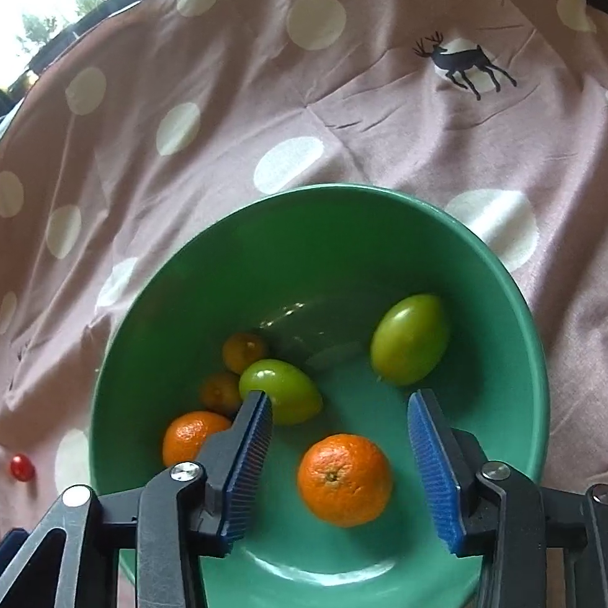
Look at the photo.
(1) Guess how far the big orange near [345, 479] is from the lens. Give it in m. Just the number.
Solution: 0.148
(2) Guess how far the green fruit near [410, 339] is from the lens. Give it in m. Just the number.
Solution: 0.176
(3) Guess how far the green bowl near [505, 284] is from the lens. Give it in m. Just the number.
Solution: 0.118
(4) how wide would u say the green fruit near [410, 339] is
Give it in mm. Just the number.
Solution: 45
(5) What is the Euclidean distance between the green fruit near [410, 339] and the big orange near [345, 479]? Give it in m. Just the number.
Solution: 0.070
